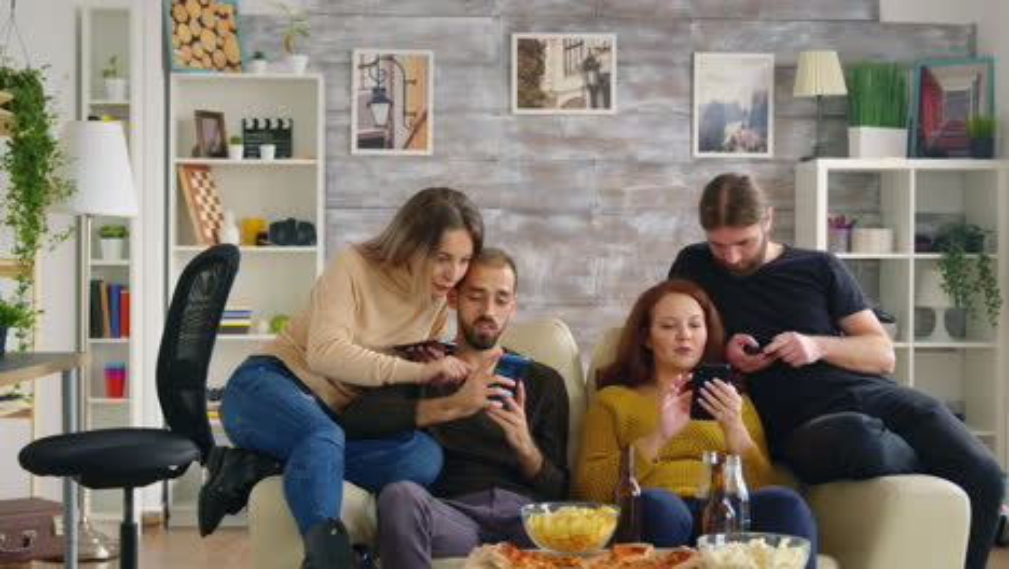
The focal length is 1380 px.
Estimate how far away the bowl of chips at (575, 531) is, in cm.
309.4
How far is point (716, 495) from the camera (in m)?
3.197
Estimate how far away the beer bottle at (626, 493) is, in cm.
331.8
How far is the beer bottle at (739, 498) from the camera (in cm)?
318.2
